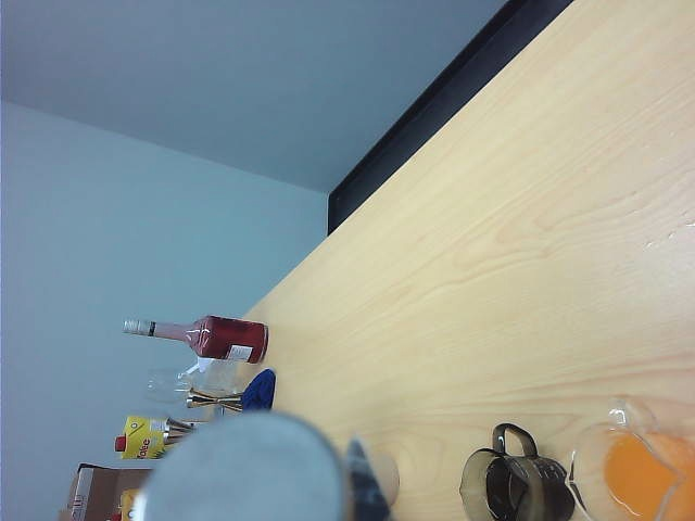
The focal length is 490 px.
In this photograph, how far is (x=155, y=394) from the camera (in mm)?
1103

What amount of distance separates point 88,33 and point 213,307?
3.688 feet

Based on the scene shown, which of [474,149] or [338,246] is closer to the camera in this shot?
[474,149]

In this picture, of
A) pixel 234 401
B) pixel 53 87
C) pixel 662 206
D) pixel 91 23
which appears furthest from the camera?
pixel 53 87

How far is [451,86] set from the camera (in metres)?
1.93

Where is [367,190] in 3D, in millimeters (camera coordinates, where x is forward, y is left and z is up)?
(2382, -67, 331)

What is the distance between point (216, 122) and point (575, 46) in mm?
1942

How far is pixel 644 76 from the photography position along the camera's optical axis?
1.259 feet

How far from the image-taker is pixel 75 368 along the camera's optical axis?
1774mm

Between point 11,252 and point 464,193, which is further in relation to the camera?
point 11,252

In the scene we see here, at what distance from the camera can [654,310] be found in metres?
0.34

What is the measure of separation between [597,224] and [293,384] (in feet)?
2.07

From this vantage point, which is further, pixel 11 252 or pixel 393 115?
pixel 393 115

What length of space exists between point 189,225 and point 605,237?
206.3 cm

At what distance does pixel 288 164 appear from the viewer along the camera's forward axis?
244.8 cm

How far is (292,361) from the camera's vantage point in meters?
0.92

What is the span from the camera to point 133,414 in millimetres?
1802

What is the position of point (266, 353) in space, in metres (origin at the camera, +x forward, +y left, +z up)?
(1.060, 0.187, -0.203)

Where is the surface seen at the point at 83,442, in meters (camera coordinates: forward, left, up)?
(1.691, 0.923, -0.626)

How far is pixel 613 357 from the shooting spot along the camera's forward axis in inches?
14.18

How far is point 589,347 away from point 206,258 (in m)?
2.00

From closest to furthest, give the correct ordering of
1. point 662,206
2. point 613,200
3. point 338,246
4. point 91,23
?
point 662,206 < point 613,200 < point 338,246 < point 91,23

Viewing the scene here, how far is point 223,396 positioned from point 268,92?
1.37 metres
